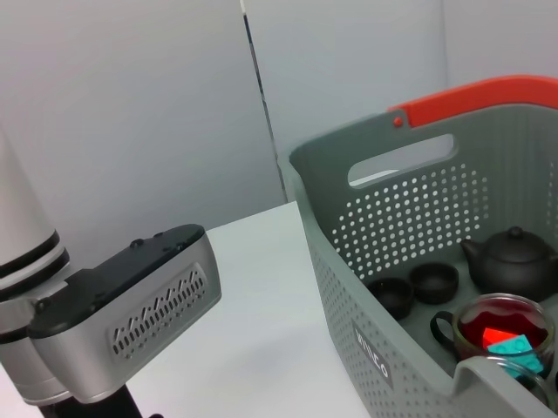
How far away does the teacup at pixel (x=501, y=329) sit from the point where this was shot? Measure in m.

0.449 m.

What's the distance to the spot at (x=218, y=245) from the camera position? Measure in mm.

715 mm.

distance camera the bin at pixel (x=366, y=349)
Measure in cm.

35.2 cm.

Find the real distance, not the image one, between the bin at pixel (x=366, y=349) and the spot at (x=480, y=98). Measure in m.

0.272 m.

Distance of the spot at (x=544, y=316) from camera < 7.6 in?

No.

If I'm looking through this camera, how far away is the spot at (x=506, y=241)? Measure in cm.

49.7 cm.

